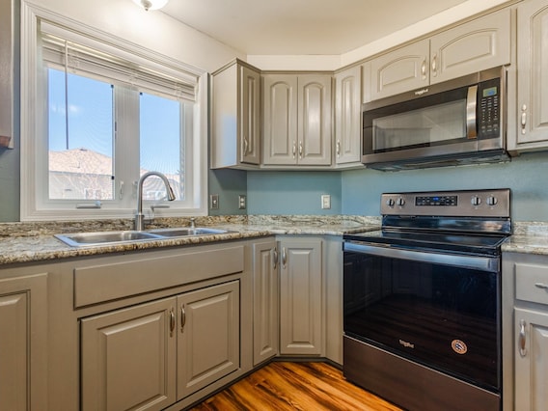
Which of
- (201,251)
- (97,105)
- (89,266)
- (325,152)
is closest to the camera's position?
(89,266)

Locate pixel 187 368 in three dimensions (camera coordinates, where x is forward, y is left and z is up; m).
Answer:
(1.50, 0.43, -0.82)

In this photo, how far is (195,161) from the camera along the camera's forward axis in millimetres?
2321

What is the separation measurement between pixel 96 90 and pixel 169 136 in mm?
519

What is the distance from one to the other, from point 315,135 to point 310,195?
53 centimetres

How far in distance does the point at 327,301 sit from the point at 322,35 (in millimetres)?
1969

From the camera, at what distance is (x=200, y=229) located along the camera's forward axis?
2.08 m

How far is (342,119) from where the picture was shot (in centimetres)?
219

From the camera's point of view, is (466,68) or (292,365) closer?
(466,68)

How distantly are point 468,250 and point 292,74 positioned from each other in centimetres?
171

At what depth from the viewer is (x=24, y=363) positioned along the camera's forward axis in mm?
1049

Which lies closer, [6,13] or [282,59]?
[6,13]

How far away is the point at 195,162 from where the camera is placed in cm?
232

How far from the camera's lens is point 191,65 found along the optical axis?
2.23 meters

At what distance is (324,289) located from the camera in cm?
190

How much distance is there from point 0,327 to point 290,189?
1.94 metres

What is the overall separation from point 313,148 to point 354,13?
94 centimetres

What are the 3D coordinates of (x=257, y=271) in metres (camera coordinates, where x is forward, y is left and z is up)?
(1.84, 0.10, -0.41)

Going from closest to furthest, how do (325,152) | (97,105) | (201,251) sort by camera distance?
(201,251), (97,105), (325,152)

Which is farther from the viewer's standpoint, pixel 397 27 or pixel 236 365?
pixel 397 27

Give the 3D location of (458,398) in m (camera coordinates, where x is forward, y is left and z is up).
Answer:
(1.33, -0.85, -0.89)

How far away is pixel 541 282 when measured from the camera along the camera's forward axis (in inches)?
45.5

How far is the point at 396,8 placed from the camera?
6.35ft
